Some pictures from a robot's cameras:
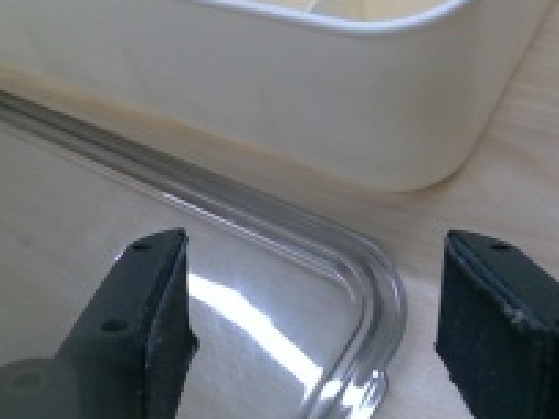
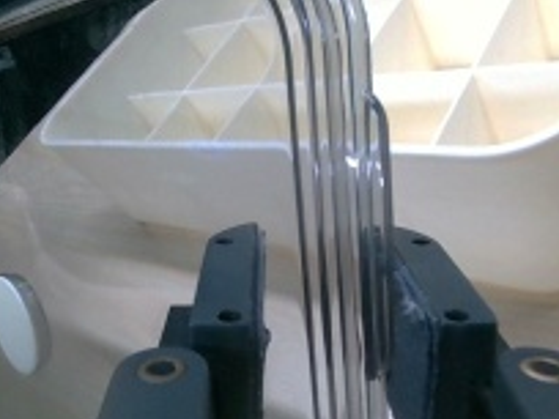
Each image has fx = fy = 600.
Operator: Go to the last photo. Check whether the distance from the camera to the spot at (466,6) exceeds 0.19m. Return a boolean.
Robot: True
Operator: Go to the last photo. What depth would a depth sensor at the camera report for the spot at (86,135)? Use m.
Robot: The range from the camera to the spot at (86,135) is 0.192m.
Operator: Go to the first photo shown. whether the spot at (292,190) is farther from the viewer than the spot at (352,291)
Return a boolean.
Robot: True
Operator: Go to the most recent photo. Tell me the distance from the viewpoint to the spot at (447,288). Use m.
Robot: From where the picture was taken, the spot at (447,288) is about 0.084m away.
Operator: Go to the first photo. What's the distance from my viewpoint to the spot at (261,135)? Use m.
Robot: From where the picture was taken, the spot at (261,135) is about 0.213m away.
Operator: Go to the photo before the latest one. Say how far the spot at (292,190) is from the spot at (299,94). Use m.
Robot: A string stretched from the spot at (292,190) to the spot at (299,94) would measure 0.047m.
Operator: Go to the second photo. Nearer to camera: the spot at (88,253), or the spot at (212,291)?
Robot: Of the spot at (88,253) and the spot at (212,291), the camera is closer to the spot at (212,291).
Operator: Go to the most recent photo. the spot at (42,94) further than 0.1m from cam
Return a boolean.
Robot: True
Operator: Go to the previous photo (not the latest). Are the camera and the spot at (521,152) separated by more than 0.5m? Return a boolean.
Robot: False
